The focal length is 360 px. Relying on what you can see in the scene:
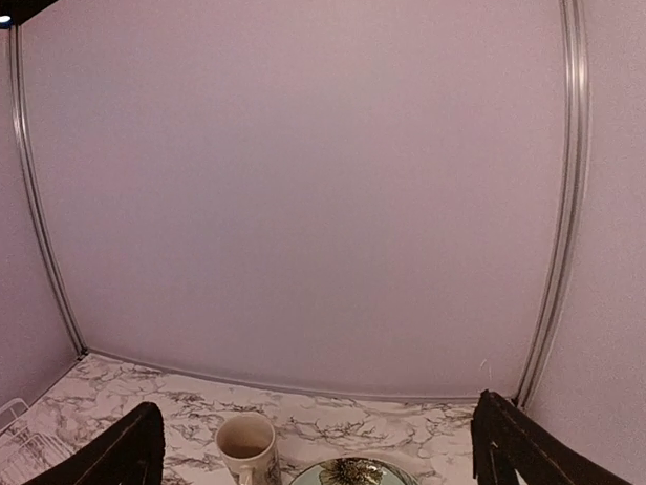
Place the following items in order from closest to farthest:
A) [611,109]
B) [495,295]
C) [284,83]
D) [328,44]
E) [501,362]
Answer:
[611,109]
[328,44]
[284,83]
[495,295]
[501,362]

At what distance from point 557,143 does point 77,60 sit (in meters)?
0.965

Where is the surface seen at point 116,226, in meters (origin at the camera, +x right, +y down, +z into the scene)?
(-0.461, -0.036, 0.720)

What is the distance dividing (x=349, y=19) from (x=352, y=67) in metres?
0.081

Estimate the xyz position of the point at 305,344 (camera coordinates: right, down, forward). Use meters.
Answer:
(-0.035, 0.210, 0.722)

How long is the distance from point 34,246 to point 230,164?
645 millimetres

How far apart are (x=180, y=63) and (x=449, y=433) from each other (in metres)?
0.854

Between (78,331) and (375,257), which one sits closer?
(375,257)

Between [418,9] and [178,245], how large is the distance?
622 mm

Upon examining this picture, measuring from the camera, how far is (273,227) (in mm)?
646

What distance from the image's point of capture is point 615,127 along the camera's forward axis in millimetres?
370

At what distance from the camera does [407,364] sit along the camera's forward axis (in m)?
0.693

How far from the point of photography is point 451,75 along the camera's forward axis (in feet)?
1.636

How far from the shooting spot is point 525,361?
0.640 m

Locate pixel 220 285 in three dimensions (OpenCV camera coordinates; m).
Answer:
(-0.208, 0.086, 0.712)

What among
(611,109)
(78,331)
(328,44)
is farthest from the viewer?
(78,331)

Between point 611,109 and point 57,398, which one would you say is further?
point 57,398

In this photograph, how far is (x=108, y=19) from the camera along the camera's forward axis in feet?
1.821

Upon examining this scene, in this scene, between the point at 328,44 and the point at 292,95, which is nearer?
the point at 328,44

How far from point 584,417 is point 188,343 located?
0.817 m

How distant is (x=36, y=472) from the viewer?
46.1cm

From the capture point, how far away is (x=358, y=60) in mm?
519

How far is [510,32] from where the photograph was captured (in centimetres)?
45.3
